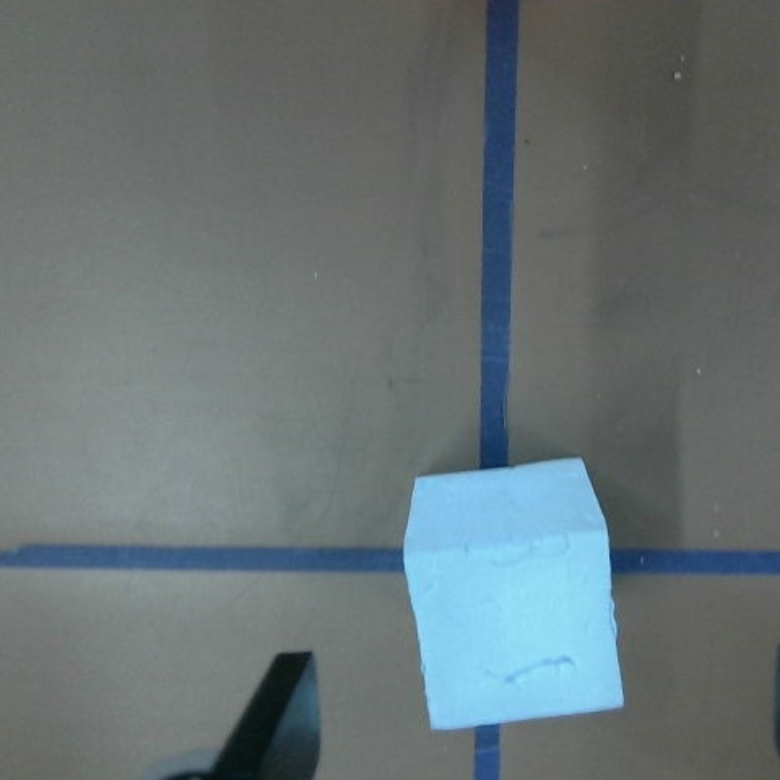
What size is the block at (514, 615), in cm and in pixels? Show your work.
Actual size ~ 8.0 cm
Edges: (496, 471), (527, 717)
Size in pixels = sqrt((527 - 496)**2 + (717 - 471)**2) = 248 px
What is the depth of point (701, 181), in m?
0.246
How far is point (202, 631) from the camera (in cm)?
29.0
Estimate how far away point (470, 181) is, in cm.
24.6
